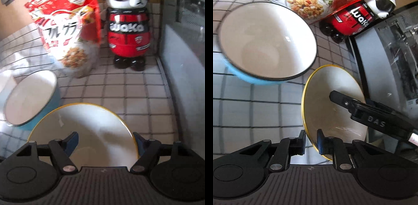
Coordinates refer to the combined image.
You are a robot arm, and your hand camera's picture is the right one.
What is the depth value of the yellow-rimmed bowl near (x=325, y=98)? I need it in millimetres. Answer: Its depth is about 186 millimetres.
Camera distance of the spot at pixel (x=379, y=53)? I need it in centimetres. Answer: Roughly 28.8 centimetres from the viewpoint.
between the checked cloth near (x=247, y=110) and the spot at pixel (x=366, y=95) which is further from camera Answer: That would be the spot at pixel (x=366, y=95).
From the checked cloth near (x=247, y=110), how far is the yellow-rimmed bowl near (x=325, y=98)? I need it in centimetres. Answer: Close to 12.2 centimetres.
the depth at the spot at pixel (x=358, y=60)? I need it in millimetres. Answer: It's about 340 millimetres away.
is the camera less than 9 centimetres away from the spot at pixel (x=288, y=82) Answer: No.
